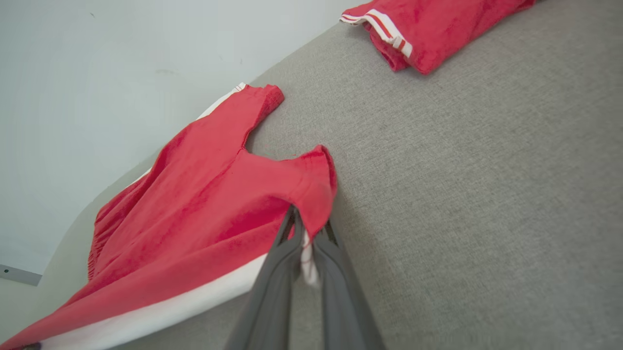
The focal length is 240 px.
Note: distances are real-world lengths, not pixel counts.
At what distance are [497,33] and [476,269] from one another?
0.614ft

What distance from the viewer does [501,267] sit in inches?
4.54

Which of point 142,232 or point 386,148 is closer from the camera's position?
point 386,148

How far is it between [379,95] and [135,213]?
0.306 m

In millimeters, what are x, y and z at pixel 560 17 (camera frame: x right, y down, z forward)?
(188, -117, 166)

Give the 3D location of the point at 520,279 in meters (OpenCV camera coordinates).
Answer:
(0.100, 0.050, 0.109)

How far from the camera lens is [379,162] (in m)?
0.178

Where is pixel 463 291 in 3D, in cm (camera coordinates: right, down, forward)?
(7.7, 6.0, 11.9)

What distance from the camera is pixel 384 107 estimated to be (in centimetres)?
20.0

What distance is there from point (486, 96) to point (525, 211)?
8.4 cm

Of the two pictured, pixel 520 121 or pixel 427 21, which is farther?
pixel 427 21

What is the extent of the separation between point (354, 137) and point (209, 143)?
187 millimetres

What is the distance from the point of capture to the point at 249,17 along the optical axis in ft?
1.609

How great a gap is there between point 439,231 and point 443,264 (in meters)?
0.018

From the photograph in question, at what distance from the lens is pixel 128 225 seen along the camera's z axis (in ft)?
0.907

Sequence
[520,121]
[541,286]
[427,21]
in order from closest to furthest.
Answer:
[541,286]
[520,121]
[427,21]

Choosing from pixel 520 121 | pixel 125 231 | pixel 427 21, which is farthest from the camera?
pixel 125 231

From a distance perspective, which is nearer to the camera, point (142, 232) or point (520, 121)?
point (520, 121)

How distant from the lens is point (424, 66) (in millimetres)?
186

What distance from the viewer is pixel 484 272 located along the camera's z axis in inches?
4.63

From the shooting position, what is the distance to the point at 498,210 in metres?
0.127

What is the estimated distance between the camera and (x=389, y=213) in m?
0.157

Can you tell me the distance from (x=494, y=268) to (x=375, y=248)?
6.1cm
